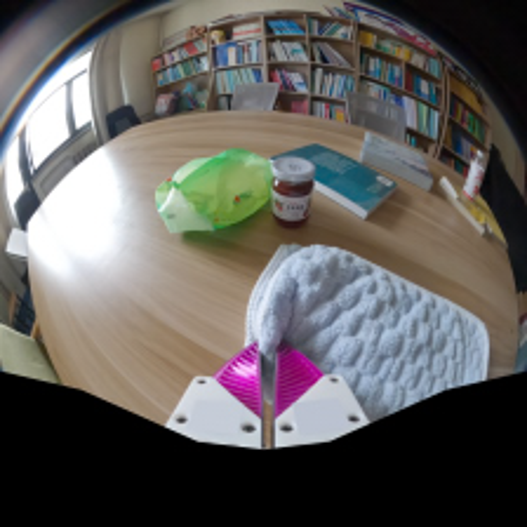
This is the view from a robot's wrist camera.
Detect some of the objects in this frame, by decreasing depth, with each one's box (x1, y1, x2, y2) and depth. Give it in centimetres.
gray chair: [231, 82, 278, 111]; 137.8 cm
gray chair: [346, 92, 407, 144]; 87.2 cm
teal book: [271, 144, 398, 219]; 33.3 cm
green plastic bag: [155, 148, 273, 233]; 28.6 cm
glass jam jar: [271, 158, 315, 228]; 23.4 cm

